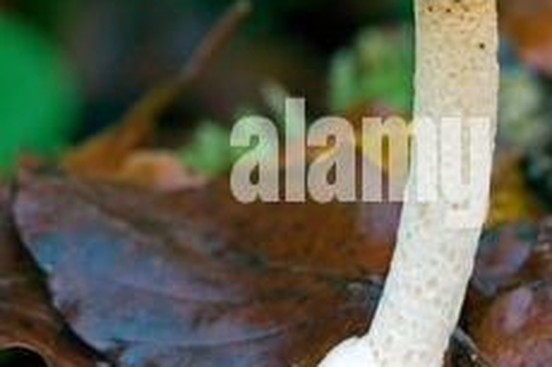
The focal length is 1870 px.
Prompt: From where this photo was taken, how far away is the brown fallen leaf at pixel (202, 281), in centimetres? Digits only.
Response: 35.9

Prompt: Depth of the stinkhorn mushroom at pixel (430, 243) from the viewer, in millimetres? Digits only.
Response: 325

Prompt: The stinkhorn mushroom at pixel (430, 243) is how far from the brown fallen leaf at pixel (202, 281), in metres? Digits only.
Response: 0.055

